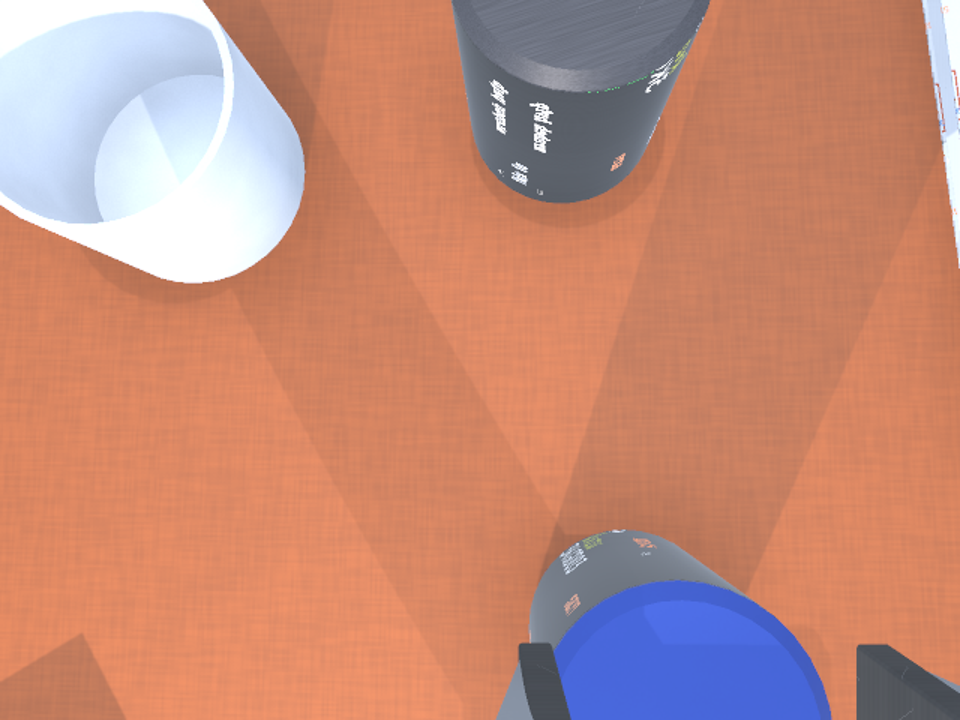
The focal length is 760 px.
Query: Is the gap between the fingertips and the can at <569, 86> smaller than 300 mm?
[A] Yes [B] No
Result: A
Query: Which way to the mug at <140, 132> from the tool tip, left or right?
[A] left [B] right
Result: A
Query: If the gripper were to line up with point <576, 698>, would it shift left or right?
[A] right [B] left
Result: B
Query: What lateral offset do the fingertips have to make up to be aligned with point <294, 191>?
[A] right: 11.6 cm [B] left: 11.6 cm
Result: B
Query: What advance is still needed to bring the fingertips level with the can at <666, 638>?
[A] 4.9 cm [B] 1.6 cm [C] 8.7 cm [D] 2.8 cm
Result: A
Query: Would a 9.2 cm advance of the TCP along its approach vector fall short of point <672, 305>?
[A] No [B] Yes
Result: B
